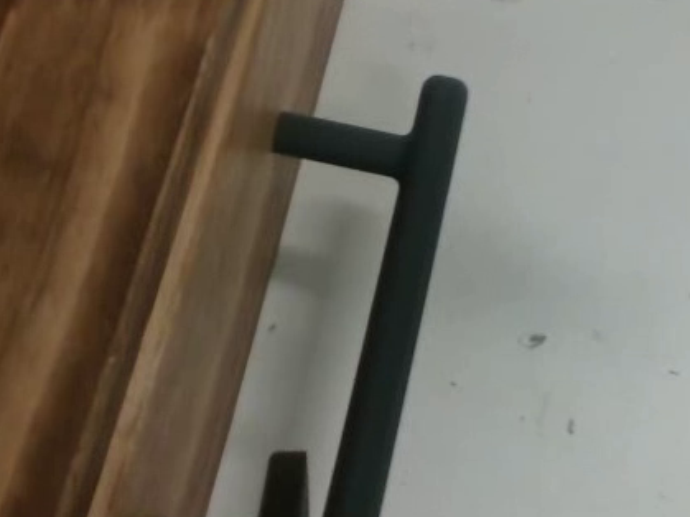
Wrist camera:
<question>What is the depth value of the black bar handle seen at 392,336?</question>
<answer>28.2 cm</answer>
<question>Is the spot at pixel 506,241 in excess of 70 cm from the lens? Yes or no?</question>
<answer>no</answer>
<question>What is the distance between the camera and the spot at pixel 409,195?</question>
<answer>29.5 cm</answer>
<question>What depth would a depth sensor at the camera report for the spot at pixel 114,372?</question>
<answer>21.1 cm</answer>
